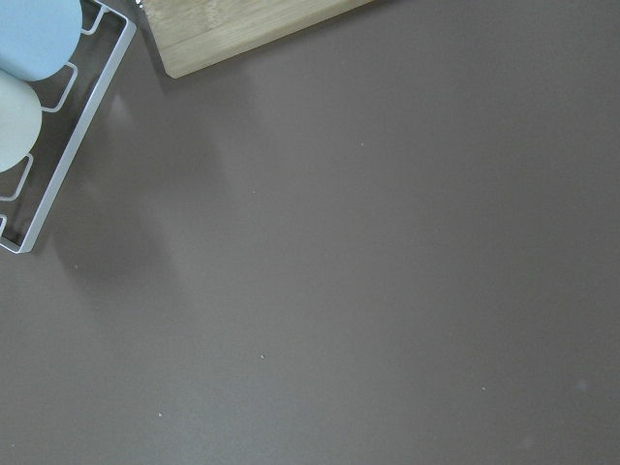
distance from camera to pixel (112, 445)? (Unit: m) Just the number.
0.410
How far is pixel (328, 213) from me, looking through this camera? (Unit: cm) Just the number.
37.7
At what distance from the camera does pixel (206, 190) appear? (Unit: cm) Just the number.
38.7
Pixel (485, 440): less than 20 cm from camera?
No.
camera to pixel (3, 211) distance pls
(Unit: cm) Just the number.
40.3
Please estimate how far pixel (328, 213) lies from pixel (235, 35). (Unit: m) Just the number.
0.162
